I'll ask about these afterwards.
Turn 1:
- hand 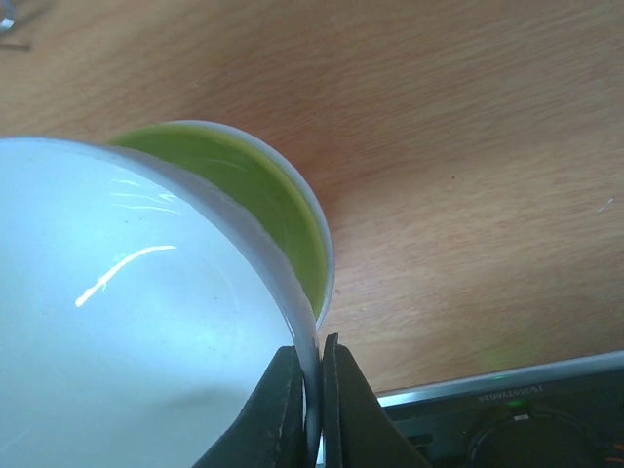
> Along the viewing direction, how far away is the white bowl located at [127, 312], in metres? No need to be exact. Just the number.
0.13
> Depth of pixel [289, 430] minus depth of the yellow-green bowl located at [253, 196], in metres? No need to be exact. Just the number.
-0.08
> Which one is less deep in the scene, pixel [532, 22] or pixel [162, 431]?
pixel [162, 431]
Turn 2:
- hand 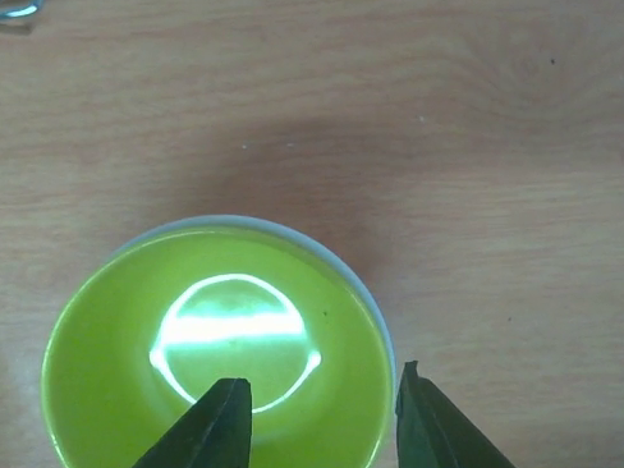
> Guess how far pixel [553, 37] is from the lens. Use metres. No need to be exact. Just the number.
0.21
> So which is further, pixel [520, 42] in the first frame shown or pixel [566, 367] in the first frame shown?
pixel [566, 367] in the first frame shown
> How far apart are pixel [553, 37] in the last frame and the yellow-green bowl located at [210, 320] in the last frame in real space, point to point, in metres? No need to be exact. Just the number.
0.19
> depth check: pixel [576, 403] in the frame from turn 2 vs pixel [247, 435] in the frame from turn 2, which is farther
pixel [576, 403] in the frame from turn 2
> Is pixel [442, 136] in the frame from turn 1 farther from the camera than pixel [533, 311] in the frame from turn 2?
nope
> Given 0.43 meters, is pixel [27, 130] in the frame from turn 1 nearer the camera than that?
yep
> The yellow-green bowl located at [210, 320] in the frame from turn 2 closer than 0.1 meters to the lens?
nope
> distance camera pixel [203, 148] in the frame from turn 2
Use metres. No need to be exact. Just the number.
0.22
